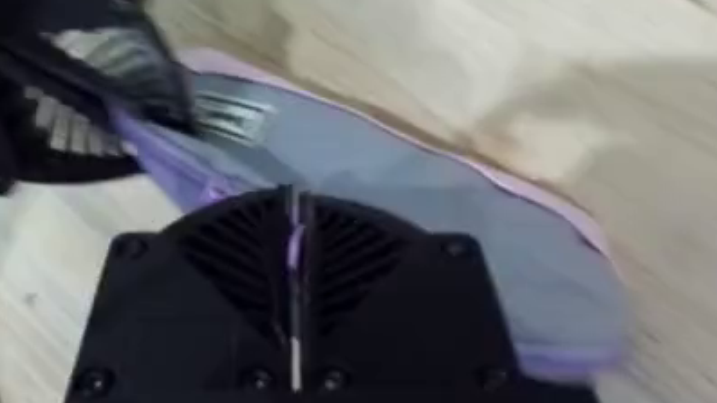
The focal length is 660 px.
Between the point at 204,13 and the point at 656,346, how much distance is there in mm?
248

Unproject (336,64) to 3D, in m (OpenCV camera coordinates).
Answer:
(-0.010, -0.064, 0.302)

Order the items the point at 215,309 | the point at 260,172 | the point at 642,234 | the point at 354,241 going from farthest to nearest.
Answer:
the point at 642,234, the point at 260,172, the point at 354,241, the point at 215,309

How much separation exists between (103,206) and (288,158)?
15.5 centimetres

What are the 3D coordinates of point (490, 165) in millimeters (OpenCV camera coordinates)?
(55, -16, 288)

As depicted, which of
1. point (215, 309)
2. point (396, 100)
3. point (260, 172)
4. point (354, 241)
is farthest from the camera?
point (396, 100)

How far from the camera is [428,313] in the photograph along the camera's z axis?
0.128 meters

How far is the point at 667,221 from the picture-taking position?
0.891ft

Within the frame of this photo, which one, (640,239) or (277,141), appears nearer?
(277,141)

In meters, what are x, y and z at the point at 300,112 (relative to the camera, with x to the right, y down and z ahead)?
(-0.024, -0.036, 0.264)

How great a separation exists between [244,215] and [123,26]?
0.092 meters

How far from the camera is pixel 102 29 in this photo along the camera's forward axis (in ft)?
0.675

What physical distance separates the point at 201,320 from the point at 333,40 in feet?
0.668

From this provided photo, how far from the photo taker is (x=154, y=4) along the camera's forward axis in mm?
327

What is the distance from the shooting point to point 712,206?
0.266 m

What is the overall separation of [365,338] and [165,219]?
243 millimetres

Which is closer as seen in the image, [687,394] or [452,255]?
[452,255]

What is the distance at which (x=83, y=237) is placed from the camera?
1.176 feet

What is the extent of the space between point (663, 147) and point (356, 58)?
13.0 centimetres

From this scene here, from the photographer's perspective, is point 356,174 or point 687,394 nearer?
point 356,174

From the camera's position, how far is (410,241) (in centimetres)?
14.7

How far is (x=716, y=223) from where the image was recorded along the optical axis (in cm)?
26.7

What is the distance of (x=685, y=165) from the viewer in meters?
0.267
